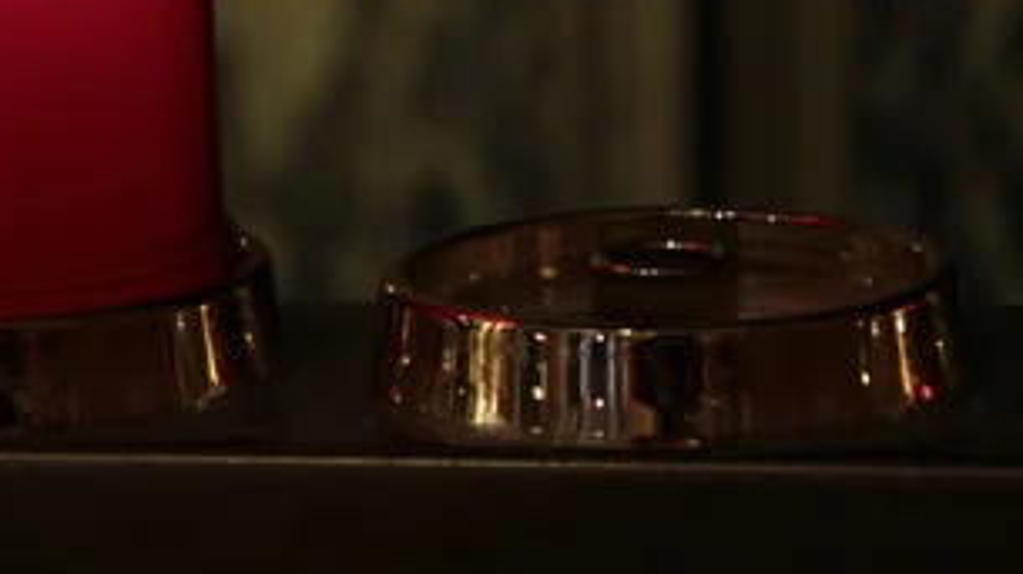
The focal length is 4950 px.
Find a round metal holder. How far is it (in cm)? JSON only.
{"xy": [665, 330], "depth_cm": 58.3}
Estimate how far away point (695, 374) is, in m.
0.580
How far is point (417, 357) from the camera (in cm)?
59.7
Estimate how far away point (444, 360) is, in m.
0.593
